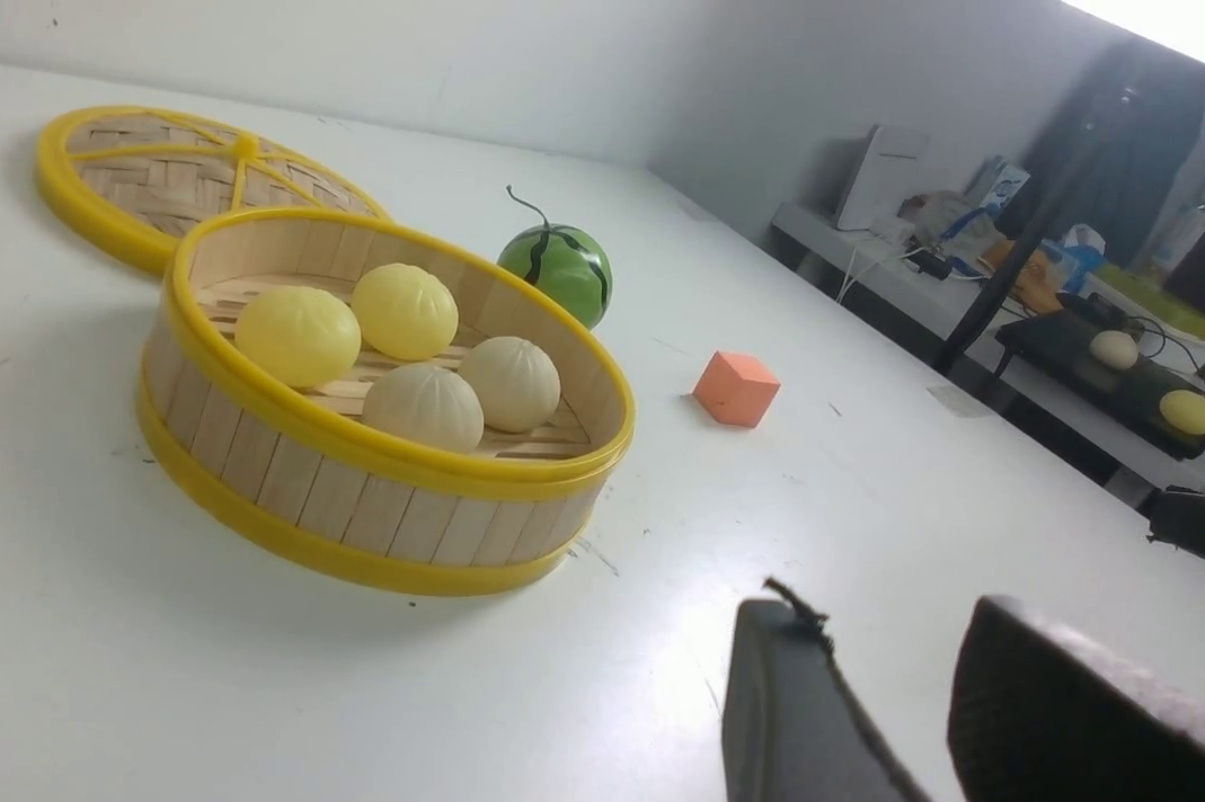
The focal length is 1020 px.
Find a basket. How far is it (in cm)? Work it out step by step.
Location: (416, 519)
Endpoints: (158, 316), (597, 495)
Size in the image = √((597 - 158)² + (495 - 316)²) = 474 px
Actual size ≈ 19.9 cm
Distance = focal length × actual size / size in the image = 1020 × 19.9 / 474 = 42.8 cm
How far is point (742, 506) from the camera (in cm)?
59.1
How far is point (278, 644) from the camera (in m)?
0.37
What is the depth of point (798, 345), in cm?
87.9
